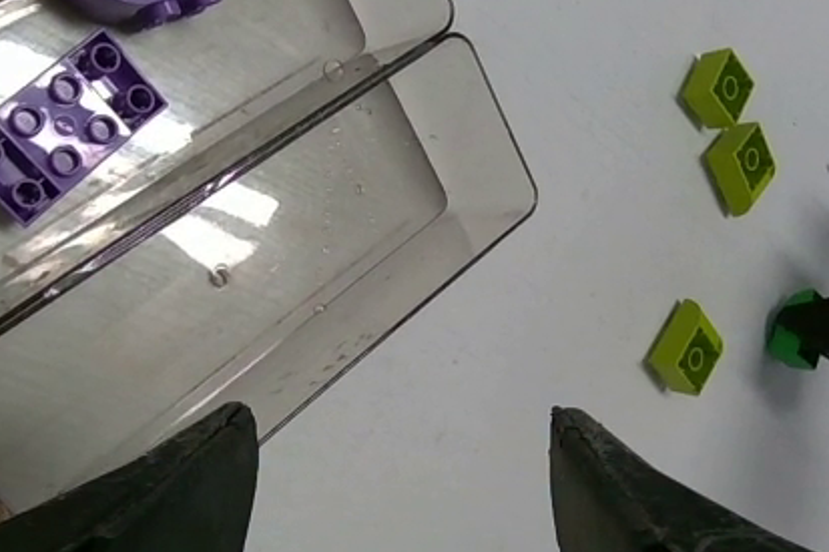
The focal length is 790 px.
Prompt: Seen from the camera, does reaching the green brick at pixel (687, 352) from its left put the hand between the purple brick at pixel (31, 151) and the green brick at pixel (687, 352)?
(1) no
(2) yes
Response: (2) yes

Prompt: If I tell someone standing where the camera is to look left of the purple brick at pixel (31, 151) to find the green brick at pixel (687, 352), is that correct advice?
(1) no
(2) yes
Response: (1) no

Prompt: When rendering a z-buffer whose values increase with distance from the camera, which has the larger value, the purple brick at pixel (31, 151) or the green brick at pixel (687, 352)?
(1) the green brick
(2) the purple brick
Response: (1) the green brick

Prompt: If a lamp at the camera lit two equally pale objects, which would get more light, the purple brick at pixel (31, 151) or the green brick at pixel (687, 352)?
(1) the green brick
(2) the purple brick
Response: (2) the purple brick

